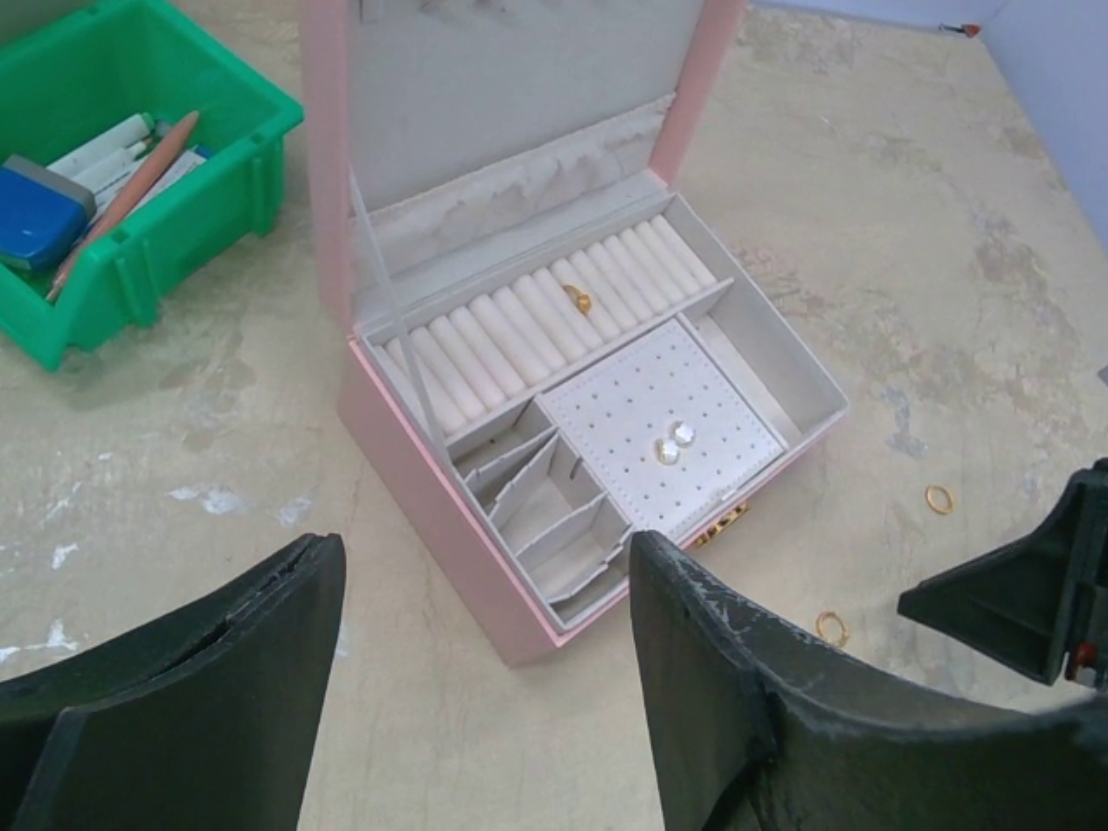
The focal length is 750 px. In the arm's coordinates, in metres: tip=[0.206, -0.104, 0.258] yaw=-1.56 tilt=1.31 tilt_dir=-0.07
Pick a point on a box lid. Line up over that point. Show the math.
Box lid: pixel (494, 104)
Spot straight below the gripper: (361, 693)
Gap right in the image ≈ 0.018 m
Gap up in the image ≈ 0.227 m
Image right, in the arm's axes = (cos(yaw), sin(yaw)) = (cos(-1.56), sin(-1.56)) = (0.011, -1.000)
Image up, in the arm's axes = (-sin(yaw), cos(yaw)) = (1.000, 0.011)
Move = gap right * image right + gap up * image up = 0.018 * (0.011, -1.000) + 0.227 * (1.000, 0.011) = (0.227, -0.016) m
Goal = tip + move = (0.206, -0.104) + (0.227, -0.016) = (0.433, -0.120) m
Length of the move = sqrt(0.227^2 + (-0.016)^2) = 0.228 m
Already lined up (within 0.02 m)? 0.228 >= 0.02, so no
